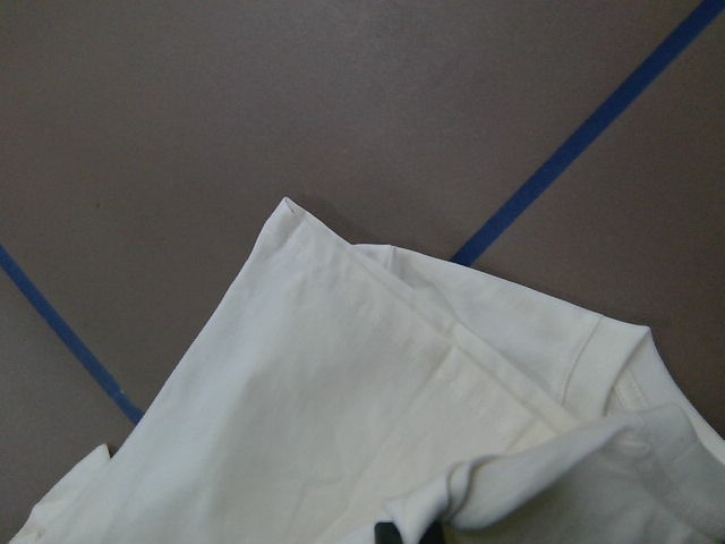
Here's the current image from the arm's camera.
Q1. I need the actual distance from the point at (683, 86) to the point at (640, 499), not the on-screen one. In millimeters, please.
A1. About 196 millimetres.

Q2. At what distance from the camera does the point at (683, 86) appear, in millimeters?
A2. About 258 millimetres.

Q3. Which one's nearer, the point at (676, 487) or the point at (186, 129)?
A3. The point at (676, 487).

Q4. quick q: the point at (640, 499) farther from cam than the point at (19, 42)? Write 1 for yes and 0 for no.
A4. 0

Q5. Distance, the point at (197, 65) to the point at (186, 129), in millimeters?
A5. About 40 millimetres.

